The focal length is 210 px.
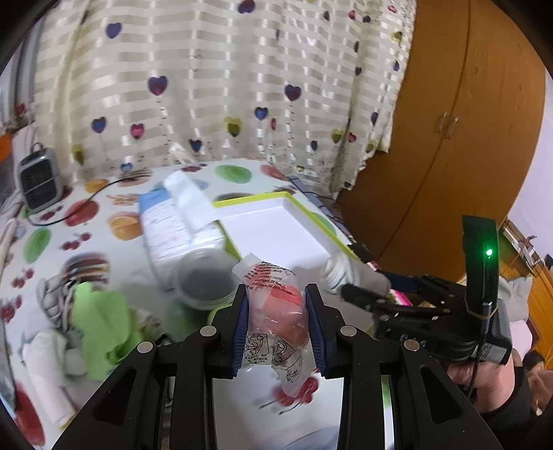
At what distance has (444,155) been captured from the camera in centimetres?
61.8

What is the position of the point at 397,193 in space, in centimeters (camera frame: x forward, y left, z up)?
(86.3, -56.4, 19.3)

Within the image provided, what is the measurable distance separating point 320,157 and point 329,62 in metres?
0.42

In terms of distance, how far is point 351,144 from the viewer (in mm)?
863

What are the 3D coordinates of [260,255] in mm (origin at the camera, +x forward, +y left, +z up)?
(309, 23, -30)

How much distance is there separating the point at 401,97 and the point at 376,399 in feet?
3.52

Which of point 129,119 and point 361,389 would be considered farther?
point 129,119

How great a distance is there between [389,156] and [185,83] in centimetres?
88.3

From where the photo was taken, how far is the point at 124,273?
0.23 m

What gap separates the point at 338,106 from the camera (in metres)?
0.74

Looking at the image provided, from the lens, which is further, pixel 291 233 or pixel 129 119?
pixel 129 119

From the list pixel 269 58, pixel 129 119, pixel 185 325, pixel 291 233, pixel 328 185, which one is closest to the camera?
pixel 185 325

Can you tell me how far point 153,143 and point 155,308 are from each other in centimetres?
52.1

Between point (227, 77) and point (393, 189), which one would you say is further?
point (393, 189)

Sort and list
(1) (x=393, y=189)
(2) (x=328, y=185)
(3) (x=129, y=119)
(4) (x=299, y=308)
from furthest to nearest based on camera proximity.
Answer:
(2) (x=328, y=185)
(1) (x=393, y=189)
(3) (x=129, y=119)
(4) (x=299, y=308)

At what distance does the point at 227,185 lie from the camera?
1.467 feet

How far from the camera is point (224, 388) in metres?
0.17

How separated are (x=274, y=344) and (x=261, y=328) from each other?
10mm

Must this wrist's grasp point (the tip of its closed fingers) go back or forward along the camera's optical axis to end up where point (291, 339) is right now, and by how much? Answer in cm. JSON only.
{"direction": "back", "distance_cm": 3.5}

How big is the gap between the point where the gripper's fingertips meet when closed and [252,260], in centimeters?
2.4

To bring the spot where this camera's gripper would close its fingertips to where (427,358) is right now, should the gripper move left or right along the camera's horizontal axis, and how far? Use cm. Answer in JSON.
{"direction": "right", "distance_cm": 5.3}

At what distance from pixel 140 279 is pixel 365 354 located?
269mm

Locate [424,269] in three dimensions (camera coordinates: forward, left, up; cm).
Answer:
(80.8, -69.4, -16.1)

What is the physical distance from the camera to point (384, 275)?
0.707 feet

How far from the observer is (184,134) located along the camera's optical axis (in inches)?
21.93

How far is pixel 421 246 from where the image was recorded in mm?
808

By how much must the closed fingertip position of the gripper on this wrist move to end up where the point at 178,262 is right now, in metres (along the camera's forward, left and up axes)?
(0.067, 0.098, 0.007)
